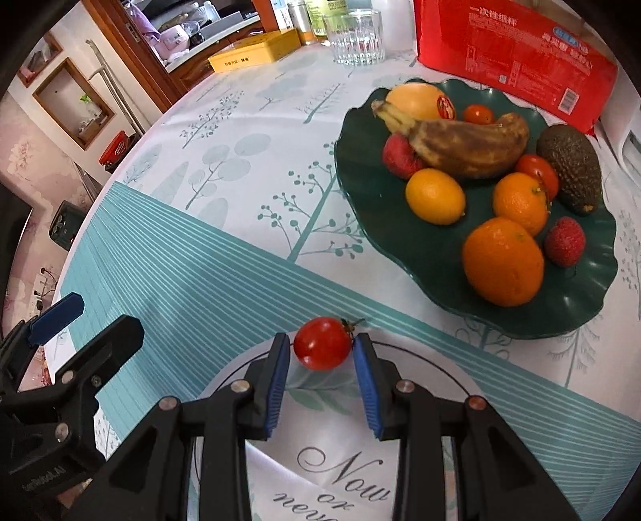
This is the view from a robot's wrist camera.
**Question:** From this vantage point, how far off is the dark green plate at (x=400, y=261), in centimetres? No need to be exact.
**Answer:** 11 centimetres

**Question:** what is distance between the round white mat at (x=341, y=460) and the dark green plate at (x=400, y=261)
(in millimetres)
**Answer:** 112 millimetres

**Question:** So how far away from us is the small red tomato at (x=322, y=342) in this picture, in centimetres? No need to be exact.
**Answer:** 11 centimetres

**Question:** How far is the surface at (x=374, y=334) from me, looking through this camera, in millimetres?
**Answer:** 129 millimetres

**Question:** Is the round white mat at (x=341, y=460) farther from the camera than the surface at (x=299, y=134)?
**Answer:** no

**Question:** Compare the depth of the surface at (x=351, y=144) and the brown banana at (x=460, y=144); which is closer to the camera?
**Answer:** the brown banana at (x=460, y=144)

